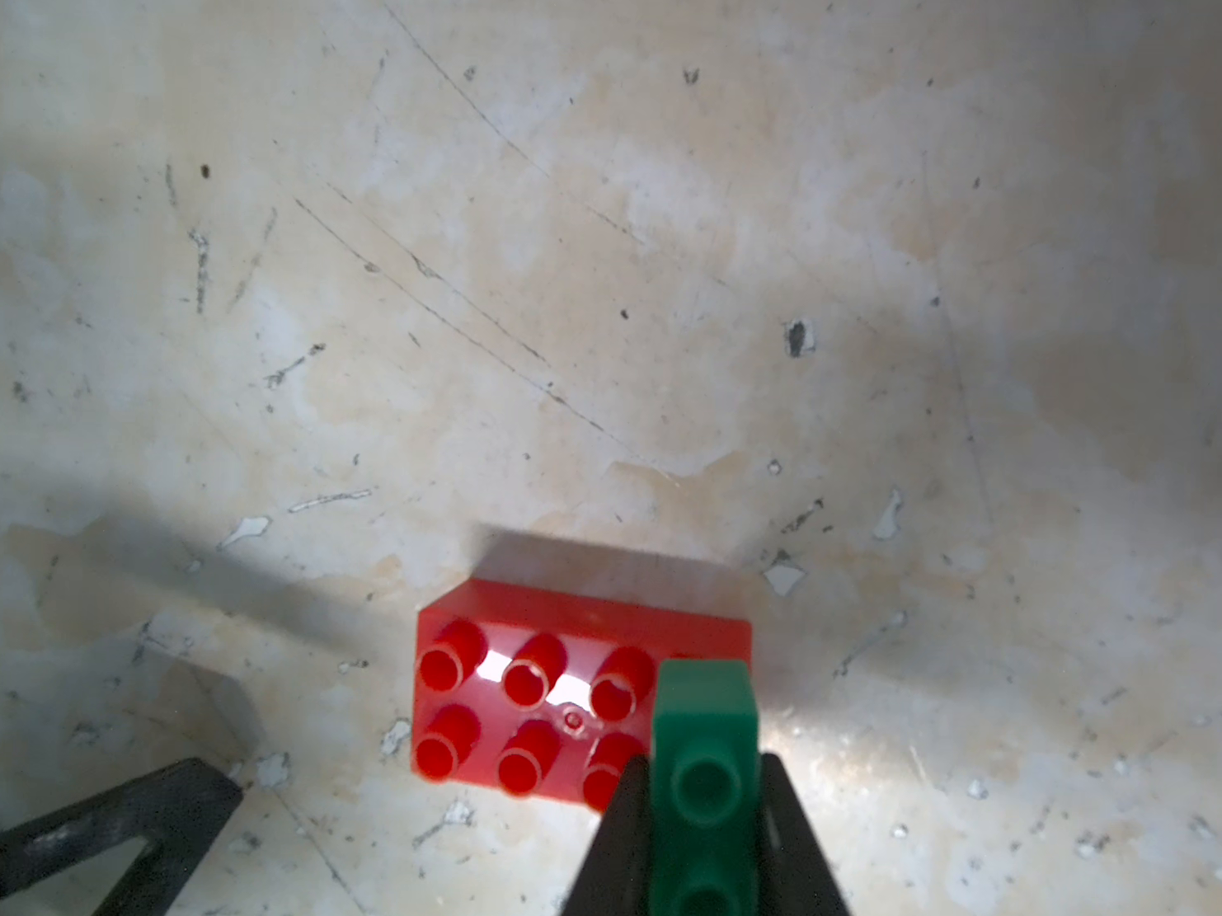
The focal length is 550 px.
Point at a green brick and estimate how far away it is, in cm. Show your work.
Location: (703, 716)
Edge pixels: (651, 802), (758, 803)
Apparent size = √((758 − 651)² + (803 − 802)²) = 107 px
True size ≈ 1.5 cm
Distance = focal length × true size ÷ apparent size = 550 × 1.5 ÷ 107 = 7.7 cm
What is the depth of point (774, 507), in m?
0.110
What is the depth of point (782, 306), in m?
0.105
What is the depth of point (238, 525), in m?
0.120
